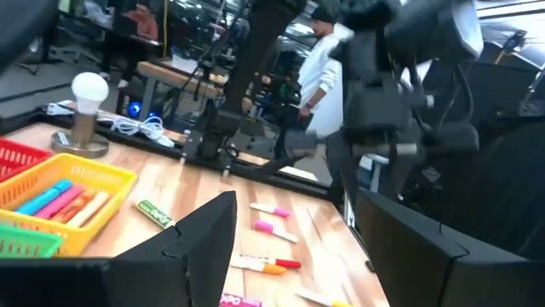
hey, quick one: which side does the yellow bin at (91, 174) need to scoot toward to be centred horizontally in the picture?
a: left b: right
b
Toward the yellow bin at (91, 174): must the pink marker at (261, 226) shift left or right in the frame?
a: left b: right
a
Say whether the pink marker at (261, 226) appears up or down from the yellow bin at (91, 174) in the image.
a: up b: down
b
